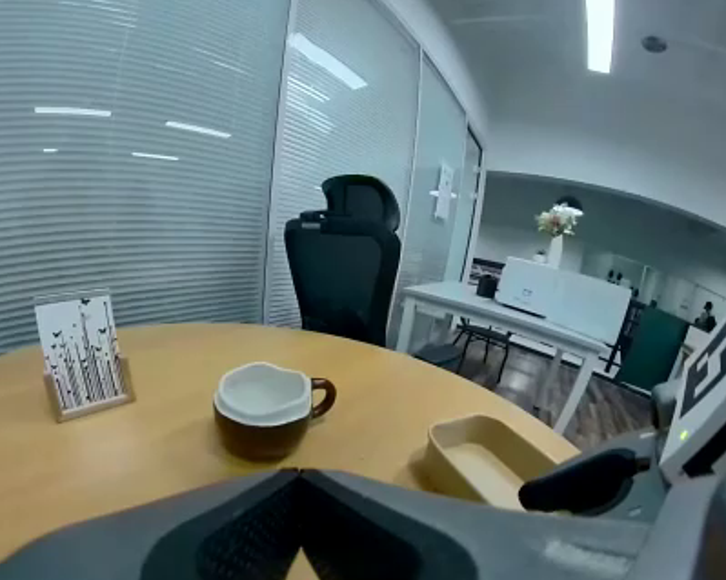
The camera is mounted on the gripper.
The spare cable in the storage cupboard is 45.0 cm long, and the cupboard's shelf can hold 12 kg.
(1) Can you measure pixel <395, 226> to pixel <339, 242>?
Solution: ~16.4 centimetres
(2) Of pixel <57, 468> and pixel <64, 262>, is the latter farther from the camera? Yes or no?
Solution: yes
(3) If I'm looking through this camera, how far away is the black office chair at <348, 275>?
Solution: ~75.5 centimetres
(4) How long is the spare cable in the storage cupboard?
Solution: The spare cable is 45.0 cm long.
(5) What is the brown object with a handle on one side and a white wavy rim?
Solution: A cup
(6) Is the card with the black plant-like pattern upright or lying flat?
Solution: Upright
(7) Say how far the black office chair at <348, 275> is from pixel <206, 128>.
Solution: ~60.4 centimetres
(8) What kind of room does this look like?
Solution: An office
